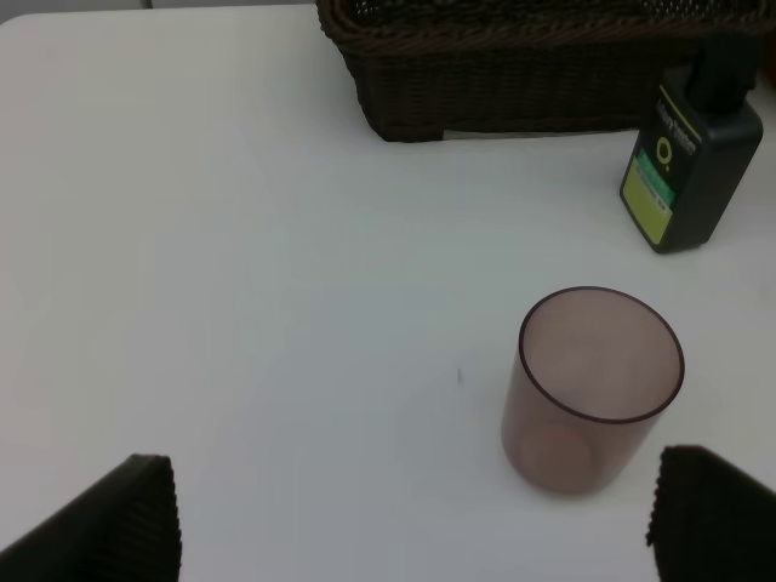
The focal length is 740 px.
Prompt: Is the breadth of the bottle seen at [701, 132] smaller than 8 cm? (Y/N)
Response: Y

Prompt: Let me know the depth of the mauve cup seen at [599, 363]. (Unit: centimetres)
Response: 36.0 cm

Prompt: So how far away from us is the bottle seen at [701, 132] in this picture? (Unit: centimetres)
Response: 39.4 cm

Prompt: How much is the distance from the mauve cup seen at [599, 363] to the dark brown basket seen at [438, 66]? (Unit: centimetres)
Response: 22.5 cm

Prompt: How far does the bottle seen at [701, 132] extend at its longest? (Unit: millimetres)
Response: 135 mm

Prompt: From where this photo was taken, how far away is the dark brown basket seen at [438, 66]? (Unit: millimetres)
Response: 477 mm

